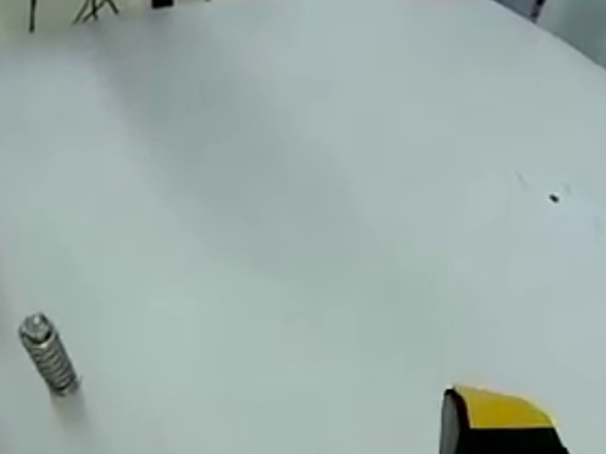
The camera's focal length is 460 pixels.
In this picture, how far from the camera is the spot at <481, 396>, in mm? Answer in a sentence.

The range from the camera to the spot at <481, 396> is 106 mm.

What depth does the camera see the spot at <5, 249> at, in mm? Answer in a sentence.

Seen from the camera, the spot at <5, 249> lies at a depth of 238 mm.

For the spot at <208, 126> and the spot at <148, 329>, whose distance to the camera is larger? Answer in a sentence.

Looking at the spot at <208, 126> and the spot at <148, 329>, the one further back is the spot at <208, 126>.

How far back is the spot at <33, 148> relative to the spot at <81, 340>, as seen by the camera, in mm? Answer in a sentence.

Measured from the camera, the spot at <33, 148> sits behind the spot at <81, 340> by 95 mm.

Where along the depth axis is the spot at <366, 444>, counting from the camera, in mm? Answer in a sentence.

The z-distance from the camera to the spot at <366, 444> is 211 mm.

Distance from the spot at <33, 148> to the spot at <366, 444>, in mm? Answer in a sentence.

The segment joining the spot at <366, 444> and the spot at <33, 148> has a length of 313 mm.

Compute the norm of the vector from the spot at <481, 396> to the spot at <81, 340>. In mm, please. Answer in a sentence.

The spot at <81, 340> lies at a distance from the spot at <481, 396> of about 193 mm.

